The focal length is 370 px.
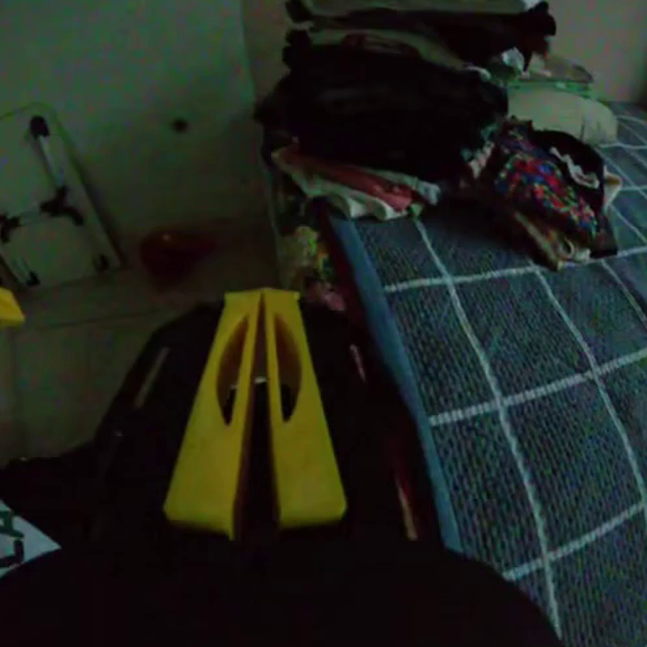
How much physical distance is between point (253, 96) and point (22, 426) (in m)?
1.54

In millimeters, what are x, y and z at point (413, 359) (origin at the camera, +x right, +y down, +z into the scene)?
(129, 52, 524)

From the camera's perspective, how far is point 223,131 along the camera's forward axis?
1188mm

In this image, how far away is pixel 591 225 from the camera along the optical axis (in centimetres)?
60.2

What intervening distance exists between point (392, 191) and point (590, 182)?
1.442 ft

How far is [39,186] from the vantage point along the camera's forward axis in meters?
1.11

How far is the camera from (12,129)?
3.003ft

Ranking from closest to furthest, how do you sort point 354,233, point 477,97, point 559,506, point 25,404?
point 559,506 → point 477,97 → point 354,233 → point 25,404

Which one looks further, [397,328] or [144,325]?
[144,325]

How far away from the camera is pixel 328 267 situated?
2.106ft

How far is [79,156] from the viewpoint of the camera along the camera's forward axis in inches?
43.02

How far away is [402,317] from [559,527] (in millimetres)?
375

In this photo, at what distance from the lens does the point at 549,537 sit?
0.38 metres

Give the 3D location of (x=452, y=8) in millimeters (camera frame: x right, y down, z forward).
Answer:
(223, -483, 434)

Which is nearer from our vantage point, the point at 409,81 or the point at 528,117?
the point at 409,81

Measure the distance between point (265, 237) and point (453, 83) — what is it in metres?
1.14

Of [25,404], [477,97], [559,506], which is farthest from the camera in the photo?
[25,404]

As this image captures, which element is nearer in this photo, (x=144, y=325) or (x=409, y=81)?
(x=409, y=81)

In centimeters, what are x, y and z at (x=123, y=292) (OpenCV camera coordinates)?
(-87.7, -12.7, 146.3)

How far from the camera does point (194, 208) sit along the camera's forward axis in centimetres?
140.1

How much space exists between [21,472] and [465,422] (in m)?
0.63

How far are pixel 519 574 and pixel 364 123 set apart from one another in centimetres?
73.8

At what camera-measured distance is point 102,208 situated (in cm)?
128.3
